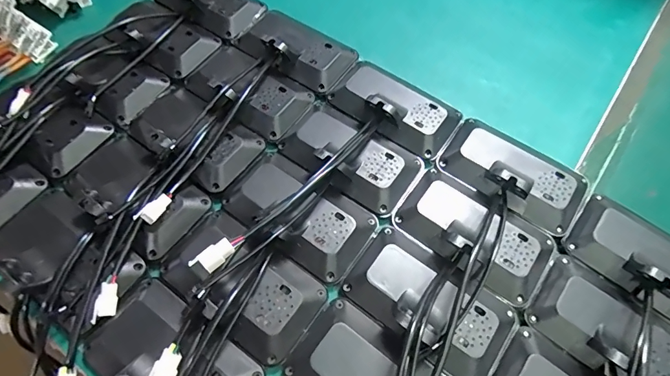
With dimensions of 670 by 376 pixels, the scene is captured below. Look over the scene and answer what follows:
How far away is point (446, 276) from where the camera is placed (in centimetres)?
38.3

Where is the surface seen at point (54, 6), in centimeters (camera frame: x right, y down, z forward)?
(-40.1, -25.9, 56.7)

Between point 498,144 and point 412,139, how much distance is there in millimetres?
100

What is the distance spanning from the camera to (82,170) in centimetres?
46.2

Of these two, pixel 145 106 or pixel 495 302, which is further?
pixel 145 106

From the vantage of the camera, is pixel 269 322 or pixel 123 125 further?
pixel 123 125

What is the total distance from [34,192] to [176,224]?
0.18 metres

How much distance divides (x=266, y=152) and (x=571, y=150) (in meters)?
0.38

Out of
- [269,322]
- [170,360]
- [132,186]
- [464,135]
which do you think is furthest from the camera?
[464,135]

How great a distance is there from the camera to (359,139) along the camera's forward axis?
439mm

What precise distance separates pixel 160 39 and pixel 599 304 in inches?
23.58

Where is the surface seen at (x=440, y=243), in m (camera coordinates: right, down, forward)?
(0.112, 0.058, 0.419)

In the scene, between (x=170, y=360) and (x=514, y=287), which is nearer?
(x=170, y=360)

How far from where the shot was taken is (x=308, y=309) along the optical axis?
0.39 m

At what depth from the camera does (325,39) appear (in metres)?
0.54

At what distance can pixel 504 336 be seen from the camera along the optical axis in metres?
0.39

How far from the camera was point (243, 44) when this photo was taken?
54.8 centimetres

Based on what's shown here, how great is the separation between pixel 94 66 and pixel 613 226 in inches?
25.18

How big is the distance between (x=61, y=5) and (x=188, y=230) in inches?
16.75

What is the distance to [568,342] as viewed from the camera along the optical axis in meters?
0.38

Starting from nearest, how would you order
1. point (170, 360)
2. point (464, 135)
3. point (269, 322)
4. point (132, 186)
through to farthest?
point (170, 360)
point (269, 322)
point (132, 186)
point (464, 135)

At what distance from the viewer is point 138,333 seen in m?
0.39

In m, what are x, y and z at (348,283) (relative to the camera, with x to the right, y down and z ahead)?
(0.014, 0.096, 0.398)
